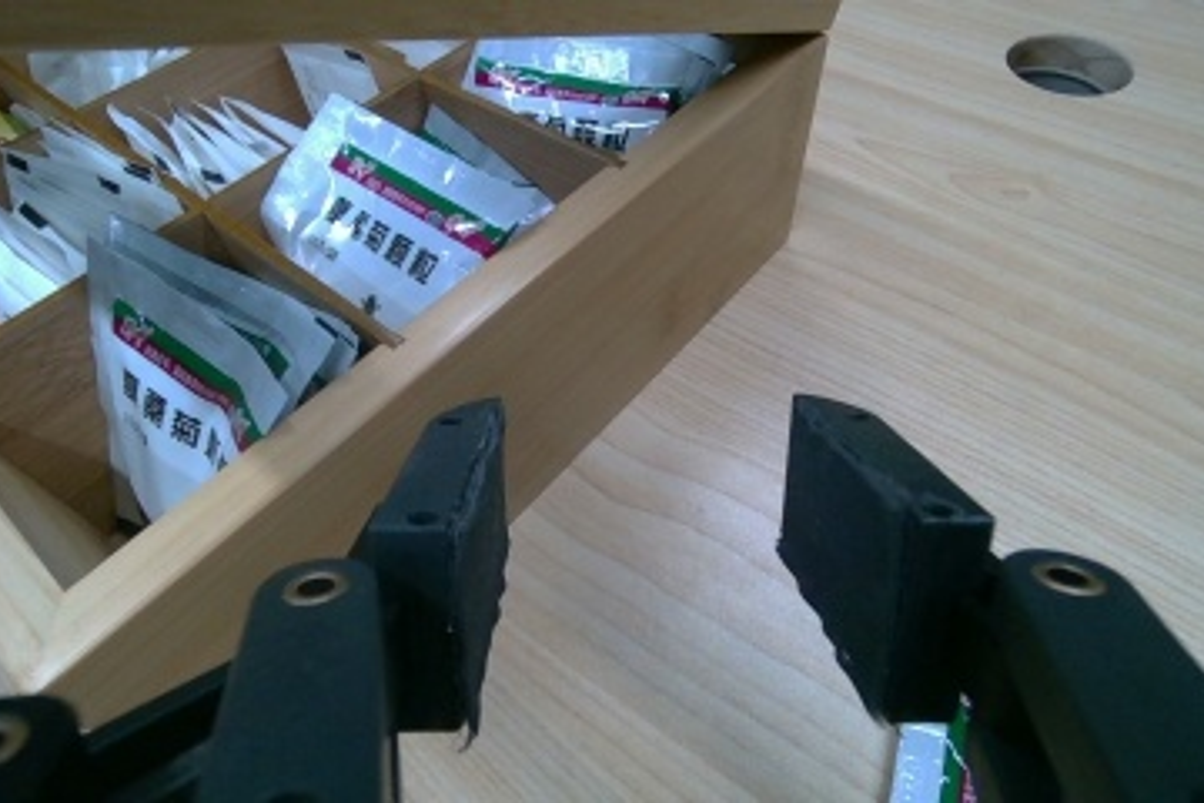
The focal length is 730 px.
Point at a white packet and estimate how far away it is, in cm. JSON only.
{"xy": [192, 393], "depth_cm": 14.7}
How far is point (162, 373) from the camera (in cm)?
14.9
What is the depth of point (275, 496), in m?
0.12
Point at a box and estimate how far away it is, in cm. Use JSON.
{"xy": [556, 329], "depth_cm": 16.8}
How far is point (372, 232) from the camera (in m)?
0.17
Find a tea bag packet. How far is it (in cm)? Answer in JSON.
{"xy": [596, 88], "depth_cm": 19.1}
